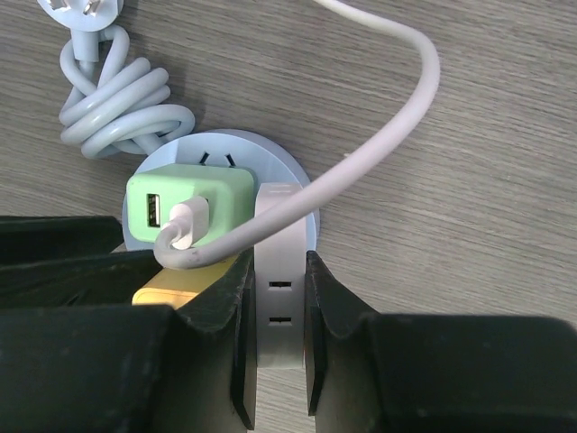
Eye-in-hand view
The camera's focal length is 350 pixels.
What's the camera depth reading for the round socket @ <270, 153>? A rough figure will do. Write numbers in words.
sixteen centimetres

What's the camera depth reading for the white block @ <279, 338>? A rough figure will do. Write numbers in words.
twelve centimetres

What's the camera depth reading for the surface at <120, 92>? A rough figure will do. Write numbers in words.
fifteen centimetres

What's the camera depth reading for the surface at <118, 376>? A rough figure will do. Write numbers in words.
three centimetres

